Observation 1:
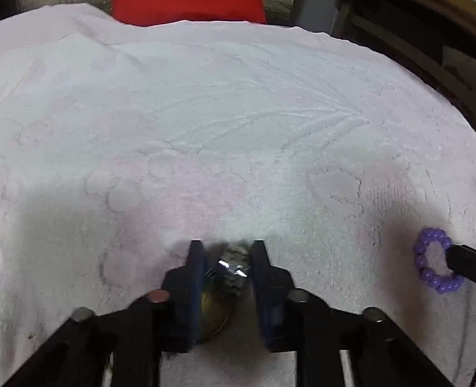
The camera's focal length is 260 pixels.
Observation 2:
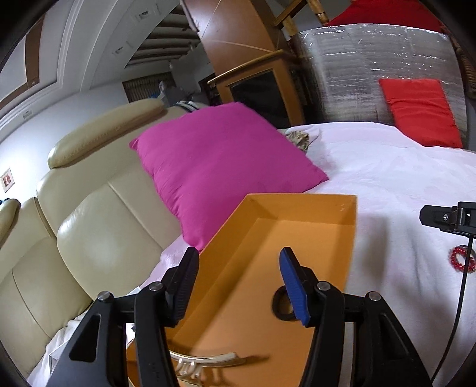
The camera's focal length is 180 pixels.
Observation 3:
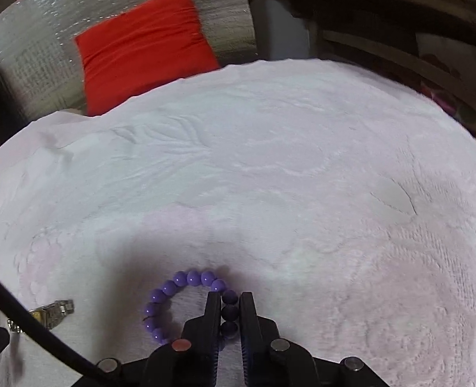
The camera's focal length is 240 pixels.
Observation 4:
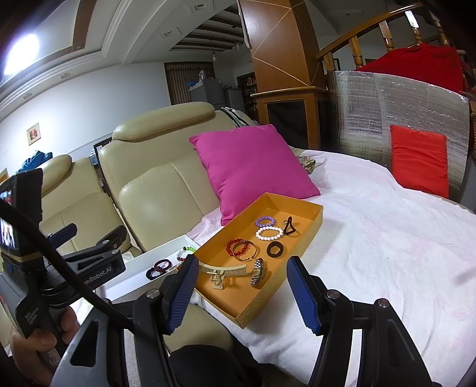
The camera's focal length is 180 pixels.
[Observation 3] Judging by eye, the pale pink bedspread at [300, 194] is 17.4 centimetres from the camera.
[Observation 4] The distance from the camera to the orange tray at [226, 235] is 48.5 centimetres.
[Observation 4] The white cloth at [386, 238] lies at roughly 37.7 centimetres from the camera.
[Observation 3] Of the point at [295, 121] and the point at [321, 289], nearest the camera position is the point at [321, 289].
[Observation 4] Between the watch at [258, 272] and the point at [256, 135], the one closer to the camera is the watch at [258, 272].
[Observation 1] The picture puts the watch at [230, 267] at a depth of 11.0 centimetres.
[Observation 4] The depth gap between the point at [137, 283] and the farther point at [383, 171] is 20.6 centimetres.
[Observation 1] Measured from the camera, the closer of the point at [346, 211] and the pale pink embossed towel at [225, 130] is the point at [346, 211].
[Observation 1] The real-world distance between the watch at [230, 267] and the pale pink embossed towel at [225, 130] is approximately 10.2 centimetres.
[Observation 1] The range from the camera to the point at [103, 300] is 10.3 centimetres.
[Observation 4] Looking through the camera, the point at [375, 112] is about 75.2 centimetres away.
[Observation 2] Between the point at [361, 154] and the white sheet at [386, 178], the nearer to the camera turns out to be the white sheet at [386, 178].
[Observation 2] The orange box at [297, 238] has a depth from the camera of 29.2 centimetres.
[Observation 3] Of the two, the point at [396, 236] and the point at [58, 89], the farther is the point at [58, 89].
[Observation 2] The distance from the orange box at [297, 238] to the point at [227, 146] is 23.6 centimetres.
